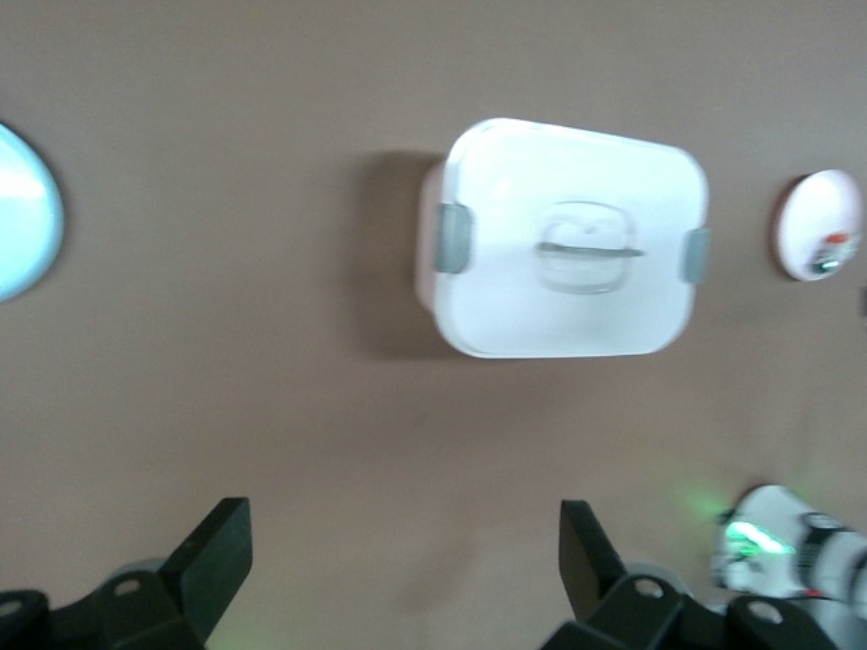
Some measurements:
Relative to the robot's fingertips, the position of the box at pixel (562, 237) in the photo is higher.
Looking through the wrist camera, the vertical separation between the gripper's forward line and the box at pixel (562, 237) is 12.5 cm up.
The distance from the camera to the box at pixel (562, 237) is 54.6 cm.
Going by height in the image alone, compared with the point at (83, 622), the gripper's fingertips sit higher.
